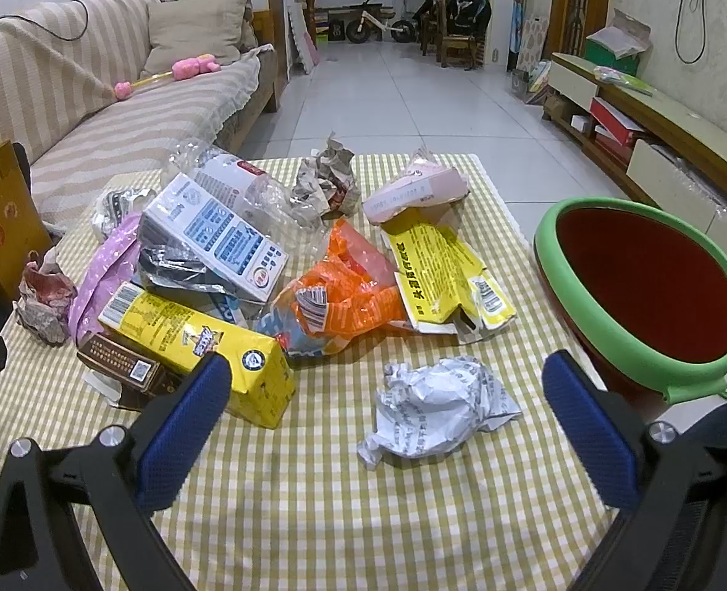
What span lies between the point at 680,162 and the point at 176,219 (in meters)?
1.436

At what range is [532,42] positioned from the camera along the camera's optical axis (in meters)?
2.261

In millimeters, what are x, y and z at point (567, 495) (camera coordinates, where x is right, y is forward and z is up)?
(116, 179, -123)

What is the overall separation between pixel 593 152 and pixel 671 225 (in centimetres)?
138.0

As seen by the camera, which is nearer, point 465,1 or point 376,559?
point 376,559

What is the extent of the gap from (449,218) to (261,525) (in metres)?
0.277

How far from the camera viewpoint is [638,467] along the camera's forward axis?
0.056 metres

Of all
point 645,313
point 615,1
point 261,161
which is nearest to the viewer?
point 645,313

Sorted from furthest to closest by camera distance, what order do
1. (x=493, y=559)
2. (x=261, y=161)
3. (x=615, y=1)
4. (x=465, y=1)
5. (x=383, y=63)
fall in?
(x=383, y=63)
(x=465, y=1)
(x=615, y=1)
(x=261, y=161)
(x=493, y=559)

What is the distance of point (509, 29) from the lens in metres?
2.399

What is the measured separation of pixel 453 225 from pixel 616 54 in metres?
1.816

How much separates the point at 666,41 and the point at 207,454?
2.111m

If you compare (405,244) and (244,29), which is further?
(244,29)

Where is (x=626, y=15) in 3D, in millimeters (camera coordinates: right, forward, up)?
(1379, 1222, 1421)

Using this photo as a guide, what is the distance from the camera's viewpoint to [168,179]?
0.275 meters

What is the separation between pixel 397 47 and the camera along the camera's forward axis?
3403 millimetres

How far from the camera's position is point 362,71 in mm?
2562

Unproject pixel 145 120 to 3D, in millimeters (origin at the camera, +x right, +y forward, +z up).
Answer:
(-612, 843, 455)

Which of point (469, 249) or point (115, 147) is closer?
point (469, 249)

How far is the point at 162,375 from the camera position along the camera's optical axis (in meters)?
0.207

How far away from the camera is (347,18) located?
11.734 feet

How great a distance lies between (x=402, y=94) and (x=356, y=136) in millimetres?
751

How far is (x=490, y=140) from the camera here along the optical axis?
62.53 inches
